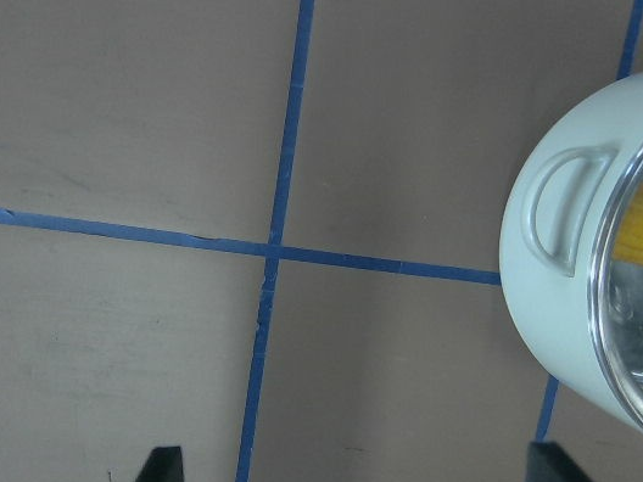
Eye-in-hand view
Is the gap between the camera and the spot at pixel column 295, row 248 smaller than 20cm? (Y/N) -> N
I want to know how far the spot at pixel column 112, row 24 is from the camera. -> 38cm
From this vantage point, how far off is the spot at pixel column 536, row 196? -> 32cm
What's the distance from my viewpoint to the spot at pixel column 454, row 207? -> 43cm
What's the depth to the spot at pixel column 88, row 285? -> 41cm
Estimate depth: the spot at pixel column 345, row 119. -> 41cm
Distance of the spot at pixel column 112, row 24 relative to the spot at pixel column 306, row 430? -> 33cm
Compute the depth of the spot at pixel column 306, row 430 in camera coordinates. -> 44cm
